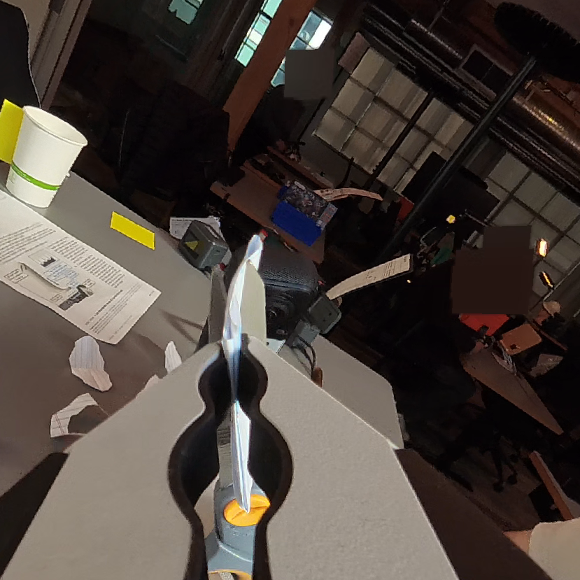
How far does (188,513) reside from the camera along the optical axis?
0.277 ft

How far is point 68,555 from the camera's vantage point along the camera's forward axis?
0.069 metres

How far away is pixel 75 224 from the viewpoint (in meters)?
0.846

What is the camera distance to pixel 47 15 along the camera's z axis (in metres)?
4.060

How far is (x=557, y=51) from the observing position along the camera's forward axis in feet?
6.979

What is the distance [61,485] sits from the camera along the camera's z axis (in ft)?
0.267
